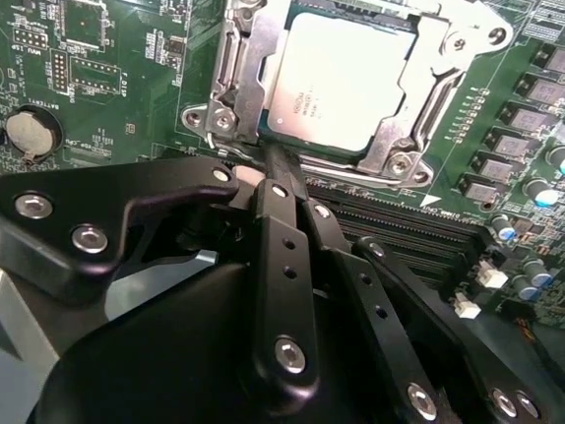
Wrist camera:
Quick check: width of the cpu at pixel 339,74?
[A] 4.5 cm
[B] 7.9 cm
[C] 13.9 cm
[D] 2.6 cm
A
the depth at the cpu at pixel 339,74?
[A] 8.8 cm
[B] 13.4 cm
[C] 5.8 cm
B
